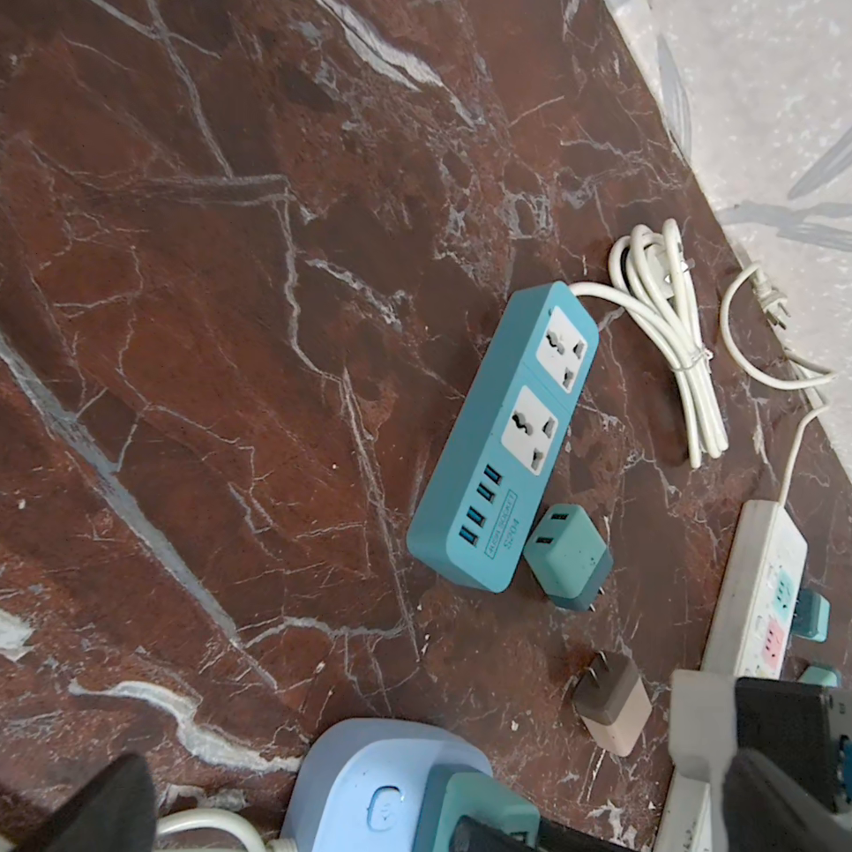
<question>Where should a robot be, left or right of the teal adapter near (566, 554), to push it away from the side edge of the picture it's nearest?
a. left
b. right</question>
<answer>b. right</answer>
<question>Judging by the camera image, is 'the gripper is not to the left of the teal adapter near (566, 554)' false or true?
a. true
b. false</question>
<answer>b. false</answer>
